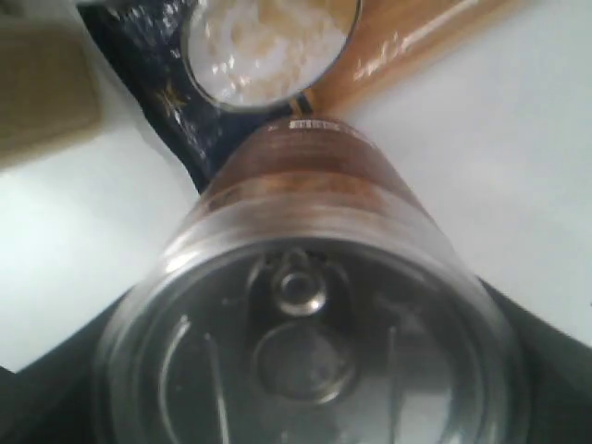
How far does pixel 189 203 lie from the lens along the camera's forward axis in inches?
9.79

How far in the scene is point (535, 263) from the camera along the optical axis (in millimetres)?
233

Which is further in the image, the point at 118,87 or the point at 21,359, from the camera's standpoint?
the point at 21,359

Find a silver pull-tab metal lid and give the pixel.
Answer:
[305,364]

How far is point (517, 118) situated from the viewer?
8.44 inches

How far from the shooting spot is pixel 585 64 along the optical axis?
0.20m

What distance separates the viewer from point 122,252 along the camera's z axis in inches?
10.32

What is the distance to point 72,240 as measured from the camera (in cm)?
26.4

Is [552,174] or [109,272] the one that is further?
[109,272]

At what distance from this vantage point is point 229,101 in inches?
8.37

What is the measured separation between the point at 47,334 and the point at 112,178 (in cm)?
11.2

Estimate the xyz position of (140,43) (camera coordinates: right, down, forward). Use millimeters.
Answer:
(-72, -74, 214)

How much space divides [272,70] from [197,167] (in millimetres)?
59

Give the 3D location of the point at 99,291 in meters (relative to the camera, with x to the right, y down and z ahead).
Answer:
(-0.115, 0.053, 0.271)

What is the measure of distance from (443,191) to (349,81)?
0.243 feet

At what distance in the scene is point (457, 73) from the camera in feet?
0.69

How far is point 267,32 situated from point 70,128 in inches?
3.87
